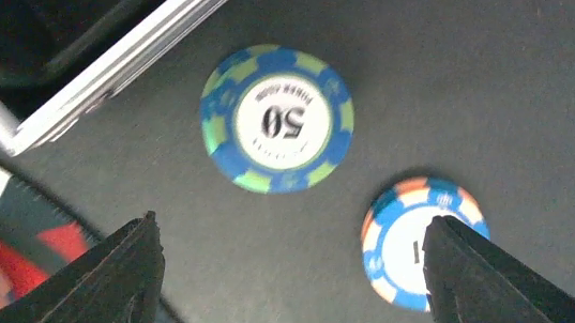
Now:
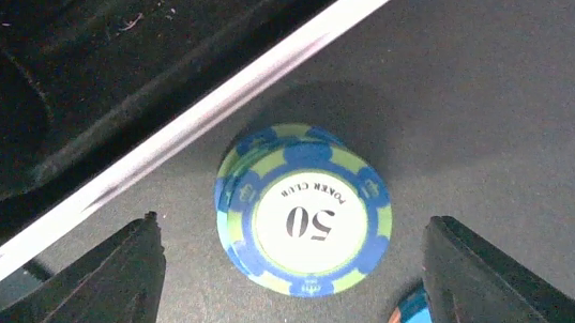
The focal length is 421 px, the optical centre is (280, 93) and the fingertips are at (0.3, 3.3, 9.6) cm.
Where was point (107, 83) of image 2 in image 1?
[104, 3]
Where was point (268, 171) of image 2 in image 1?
[244, 77]
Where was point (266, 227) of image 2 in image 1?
[245, 129]
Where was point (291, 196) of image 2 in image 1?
[266, 98]
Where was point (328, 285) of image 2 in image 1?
[303, 178]
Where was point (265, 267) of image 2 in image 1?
[246, 165]
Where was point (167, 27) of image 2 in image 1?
out of view
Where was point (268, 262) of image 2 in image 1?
[249, 159]
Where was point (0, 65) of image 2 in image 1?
[13, 1]
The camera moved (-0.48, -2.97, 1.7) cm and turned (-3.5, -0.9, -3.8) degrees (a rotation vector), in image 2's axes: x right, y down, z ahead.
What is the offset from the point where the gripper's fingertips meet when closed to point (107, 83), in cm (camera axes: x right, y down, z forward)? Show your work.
Same point in image 1: (104, 3)
Lens distortion: small
With the camera's turn undone = (104, 3) rotated by (3.5, 0.9, 3.8) degrees = (116, -35)
Parallax in y = -35 - 83 = -118 px
Pixels from centre = -35 - 93 = -128 px
Depth = (focal length * move down - pixels from centre * move ahead) / parallax = (421 * (-2.97) - (-128) * 1.7) / (-118) = (-1250.37 - (-217.6)) / (-118) = -1032.77 / (-118) = 8.8 cm
Right of the camera = (x - centre x) * depth / focal length = (107 - 280) * 8.8 / 421 = -3.6 cm
Down from the camera = (y - centre y) * depth / focal length = (83 - 93) * 8.8 / 421 = -0.2 cm
Offset = (right, down, depth) - fingertips = (-3.6, -0.2, 8.8) - (0.3, 3.3, 9.6) = (-3.9, -3.5, -0.8) cm
Between the fingers? no
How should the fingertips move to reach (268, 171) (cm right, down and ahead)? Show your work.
Same point in image 1: (244, 77)
Lens distortion: small
With the camera's turn undone = (244, 77) rotated by (3.5, 0.9, 3.8) degrees = (253, 49)
Parallax in y = 49 - 171 = -122 px
Pixels from centre = 49 - 93 = -44 px
Depth = (focal length * move down - pixels from centre * move ahead) / parallax = (421 * (-2.97) - (-44) * 1.7) / (-122) = (-1250.37 - (-74.8)) / (-122) = -1175.57 / (-122) = 9.6 cm
Right of the camera = (x - centre x) * depth / focal length = (268 - 280) * 9.6 / 421 = -0.3 cm
Down from the camera = (y - centre y) * depth / focal length = (171 - 93) * 9.6 / 421 = 1.8 cm
Offset = (right, down, depth) - fingertips = (-0.3, 1.8, 9.6) - (0.3, 3.3, 9.6) = (-0.6, -1.5, 0.0) cm
Between the fingers? maybe
